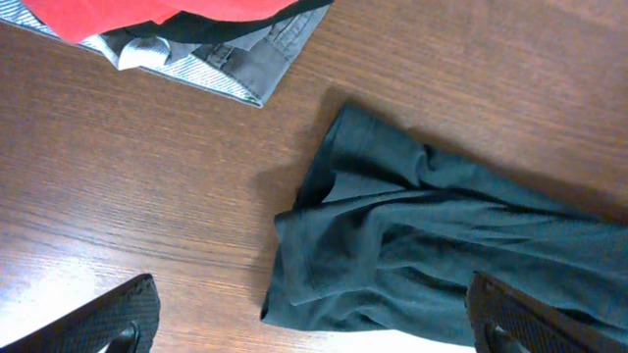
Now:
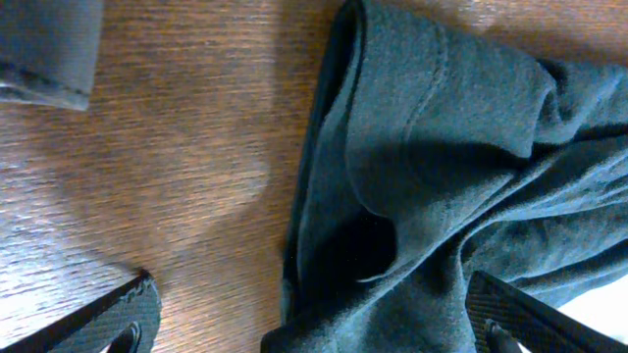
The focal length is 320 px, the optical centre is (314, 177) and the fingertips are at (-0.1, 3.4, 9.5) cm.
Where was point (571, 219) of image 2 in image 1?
[463, 249]
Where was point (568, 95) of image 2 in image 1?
[434, 161]
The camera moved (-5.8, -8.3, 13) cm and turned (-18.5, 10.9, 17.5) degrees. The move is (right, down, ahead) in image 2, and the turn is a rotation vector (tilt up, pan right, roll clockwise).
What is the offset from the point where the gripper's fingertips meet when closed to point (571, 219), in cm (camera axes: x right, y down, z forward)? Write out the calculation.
Match in image 1: (463, 249)
Lens distortion: small
Without the rotation = (463, 249) rotated by (18.5, -10.9, -17.5) degrees = (393, 108)
Shift in x = 393 - 571 = -178 px
Pixels from centre = 393 - 314 = 79 px
Depth = (focal length · move right - pixels from centre · move ahead) / shift = (320 · (-5.8) - 79 · 13) / (-178) = (-1856 - 1027) / (-178) = -2883 / (-178) = 16.2 cm
Right of the camera ≈ 13.2 cm
Down from the camera ≈ 2.2 cm
Offset = (right, down, depth) - fingertips = (13.2, 2.2, 16.2) - (-0.1, 3.4, 9.5) = (13.3, -1.2, 6.7) cm
Would closing now pinch that exact spot? no
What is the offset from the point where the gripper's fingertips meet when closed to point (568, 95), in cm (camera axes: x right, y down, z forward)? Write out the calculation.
Match in image 1: (434, 161)
Lens distortion: small
Without the rotation = (434, 161) rotated by (18.5, -10.9, -17.5) degrees = (349, 28)
Shift in x = 349 - 568 = -219 px
Pixels from centre = 349 - 314 = 35 px
Depth = (focal length · move right - pixels from centre · move ahead) / shift = (320 · (-5.8) - 35 · 13) / (-219) = (-1856 - 455) / (-219) = -2311 / (-219) = 10.6 cm
Right of the camera = (x - centre x) · depth / focal length = (568 - 314) · 10.6 / 320 = 8.4 cm
Down from the camera = (y - centre y) · depth / focal length = (95 - 177) · 10.6 / 320 = -2.7 cm
Offset = (right, down, depth) - fingertips = (8.4, -2.7, 10.6) - (-0.1, 3.4, 9.5) = (8.5, -6.1, 1.1) cm
Would closing now pinch that exact spot? no
